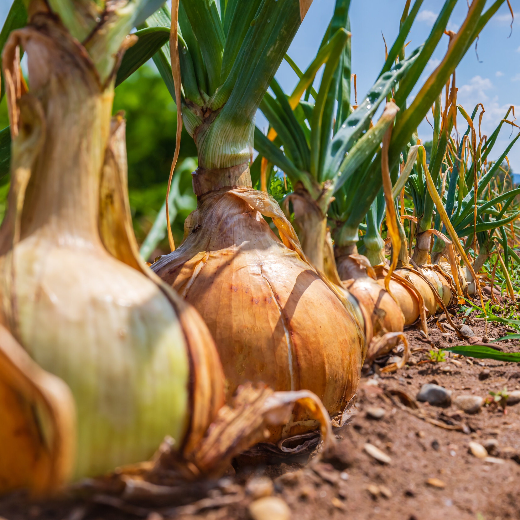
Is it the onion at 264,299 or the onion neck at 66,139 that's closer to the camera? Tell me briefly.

The onion neck, it seems.

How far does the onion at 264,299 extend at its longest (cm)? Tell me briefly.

close to 11.9 centimetres

